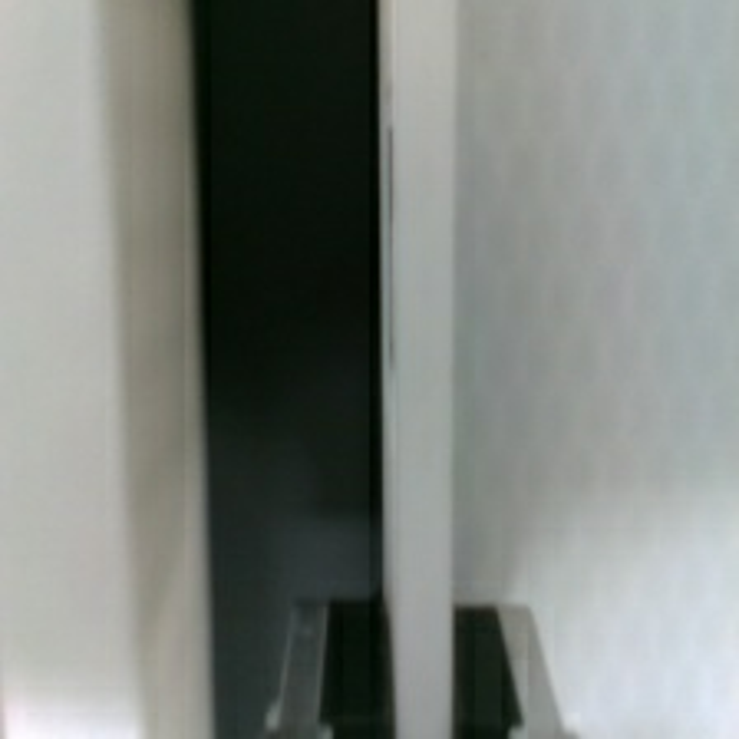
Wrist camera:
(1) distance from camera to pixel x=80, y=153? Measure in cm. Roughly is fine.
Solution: 7 centimetres.
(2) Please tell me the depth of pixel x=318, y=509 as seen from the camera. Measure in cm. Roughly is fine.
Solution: 11 centimetres.
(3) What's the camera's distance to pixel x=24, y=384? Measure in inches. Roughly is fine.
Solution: 3 inches.
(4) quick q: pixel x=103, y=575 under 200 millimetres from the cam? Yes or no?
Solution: Yes.
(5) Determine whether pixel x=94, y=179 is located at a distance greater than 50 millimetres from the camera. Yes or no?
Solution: Yes.
